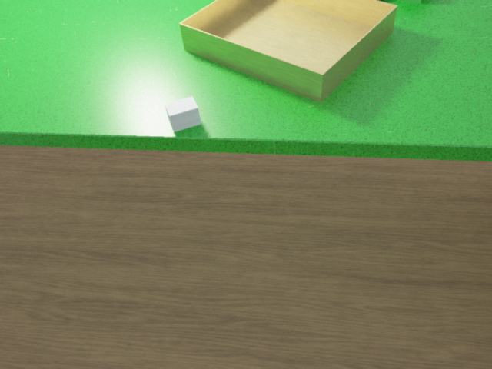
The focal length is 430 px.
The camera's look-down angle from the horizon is 48 deg.
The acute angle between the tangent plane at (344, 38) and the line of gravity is 90 deg.
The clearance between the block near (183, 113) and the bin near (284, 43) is 0.124 meters.
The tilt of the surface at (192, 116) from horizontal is 90 deg.
